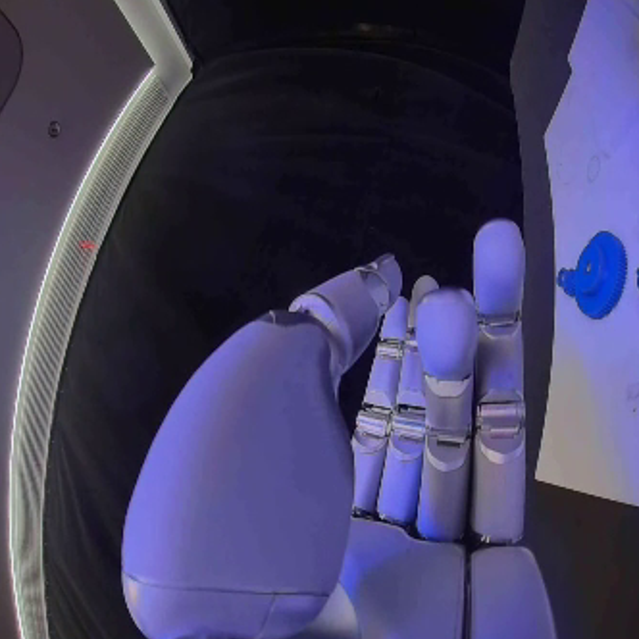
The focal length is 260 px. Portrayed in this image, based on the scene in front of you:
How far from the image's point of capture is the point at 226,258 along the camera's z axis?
33.70 inches

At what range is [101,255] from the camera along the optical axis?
1170 mm

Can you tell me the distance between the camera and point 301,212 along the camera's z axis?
830mm

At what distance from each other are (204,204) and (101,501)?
107.0 centimetres

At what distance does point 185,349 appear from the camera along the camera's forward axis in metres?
0.795

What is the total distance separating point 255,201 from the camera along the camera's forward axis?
90.3 cm

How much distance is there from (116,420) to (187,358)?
0.423m

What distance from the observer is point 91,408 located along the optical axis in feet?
2.868

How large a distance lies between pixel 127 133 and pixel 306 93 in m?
1.268

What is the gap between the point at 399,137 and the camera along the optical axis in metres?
0.836

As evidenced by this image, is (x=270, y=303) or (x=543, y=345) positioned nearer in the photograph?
(x=543, y=345)

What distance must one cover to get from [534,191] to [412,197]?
0.442 m

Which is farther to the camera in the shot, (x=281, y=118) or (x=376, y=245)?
(x=281, y=118)

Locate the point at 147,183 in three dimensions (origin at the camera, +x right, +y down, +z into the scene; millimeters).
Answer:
(-939, -628, 1214)

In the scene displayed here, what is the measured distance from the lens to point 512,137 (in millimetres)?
731

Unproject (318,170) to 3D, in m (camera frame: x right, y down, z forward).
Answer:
(-0.005, -0.419, 0.872)

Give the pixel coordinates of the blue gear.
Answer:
[593, 266]

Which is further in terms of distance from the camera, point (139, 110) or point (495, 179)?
point (139, 110)
